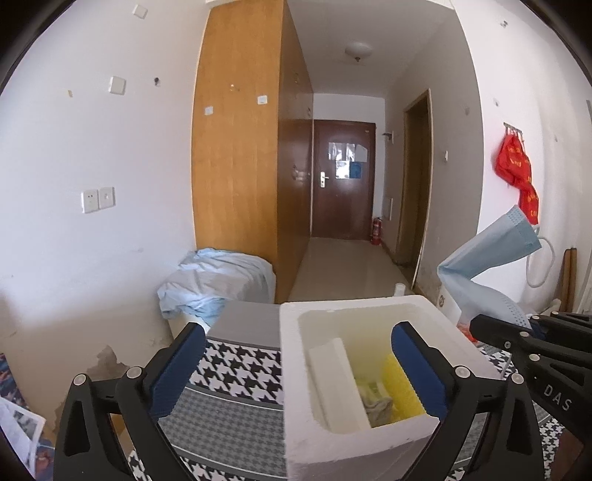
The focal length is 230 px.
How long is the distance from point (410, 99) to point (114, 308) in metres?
3.183

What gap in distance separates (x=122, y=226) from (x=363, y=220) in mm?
3526

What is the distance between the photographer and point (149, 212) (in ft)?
3.224

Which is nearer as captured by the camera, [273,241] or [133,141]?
[133,141]

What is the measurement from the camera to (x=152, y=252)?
104.0cm

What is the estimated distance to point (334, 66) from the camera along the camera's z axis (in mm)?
2089

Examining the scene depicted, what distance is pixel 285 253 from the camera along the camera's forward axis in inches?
67.59

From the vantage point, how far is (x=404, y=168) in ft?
7.776

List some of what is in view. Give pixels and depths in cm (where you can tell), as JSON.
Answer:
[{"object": "greyish cloth", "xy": [377, 405], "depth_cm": 21.5}, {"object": "folded white tissue", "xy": [333, 385], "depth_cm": 20.2}, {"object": "checked cloth", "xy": [236, 374], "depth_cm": 32.8}, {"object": "yellow sponge", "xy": [400, 392]}, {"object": "foam box", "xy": [377, 444], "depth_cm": 9.0}]

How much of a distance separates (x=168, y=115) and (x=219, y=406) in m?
1.381

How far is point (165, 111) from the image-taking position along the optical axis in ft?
3.034

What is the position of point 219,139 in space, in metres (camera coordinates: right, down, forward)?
(-0.485, -0.733, 1.222)

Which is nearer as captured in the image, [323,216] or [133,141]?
[133,141]

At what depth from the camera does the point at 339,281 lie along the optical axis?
2.325m

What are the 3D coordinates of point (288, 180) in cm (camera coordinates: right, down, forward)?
(-7.1, -57.1, 161.0)

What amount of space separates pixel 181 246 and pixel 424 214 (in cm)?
211.5

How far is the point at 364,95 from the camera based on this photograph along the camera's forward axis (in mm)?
2998

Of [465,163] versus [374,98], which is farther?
[374,98]
